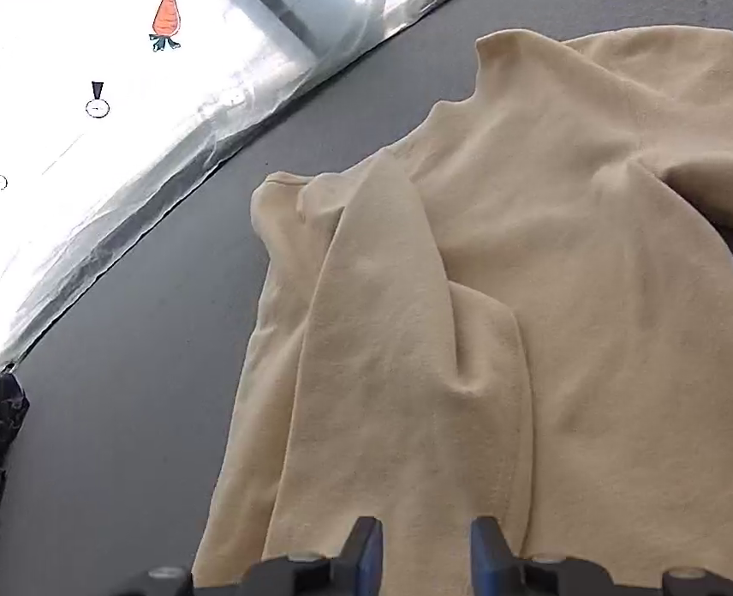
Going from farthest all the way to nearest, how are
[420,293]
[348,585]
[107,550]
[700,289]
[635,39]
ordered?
[107,550] → [635,39] → [420,293] → [700,289] → [348,585]

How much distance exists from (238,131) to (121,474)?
0.36 metres

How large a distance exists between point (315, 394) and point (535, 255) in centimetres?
10.8

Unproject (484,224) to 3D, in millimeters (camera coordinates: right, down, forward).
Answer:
(53, -34, 285)

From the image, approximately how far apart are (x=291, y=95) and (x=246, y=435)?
0.39 meters

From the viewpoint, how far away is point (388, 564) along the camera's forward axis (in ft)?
0.66

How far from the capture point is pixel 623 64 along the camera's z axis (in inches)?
11.16

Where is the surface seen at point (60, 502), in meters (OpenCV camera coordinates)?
(-0.261, 0.163, 0.471)

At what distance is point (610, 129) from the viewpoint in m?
0.26

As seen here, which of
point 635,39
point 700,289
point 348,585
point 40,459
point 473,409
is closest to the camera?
point 348,585

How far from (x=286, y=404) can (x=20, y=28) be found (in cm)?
53.1

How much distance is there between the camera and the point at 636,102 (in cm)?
25.4

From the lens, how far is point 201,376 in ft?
1.33

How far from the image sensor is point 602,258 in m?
0.23

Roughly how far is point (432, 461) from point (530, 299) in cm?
7.6

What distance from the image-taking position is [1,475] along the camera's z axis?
0.62 m

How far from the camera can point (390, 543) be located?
0.21 m

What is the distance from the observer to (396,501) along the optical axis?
21.5 centimetres

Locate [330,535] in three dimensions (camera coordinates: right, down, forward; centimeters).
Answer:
(-1.4, 8.8, 22.6)

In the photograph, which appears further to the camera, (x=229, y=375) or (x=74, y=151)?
(x=74, y=151)

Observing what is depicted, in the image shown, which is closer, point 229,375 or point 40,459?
point 229,375

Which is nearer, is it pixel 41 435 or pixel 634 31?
pixel 634 31

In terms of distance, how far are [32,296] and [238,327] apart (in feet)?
1.95
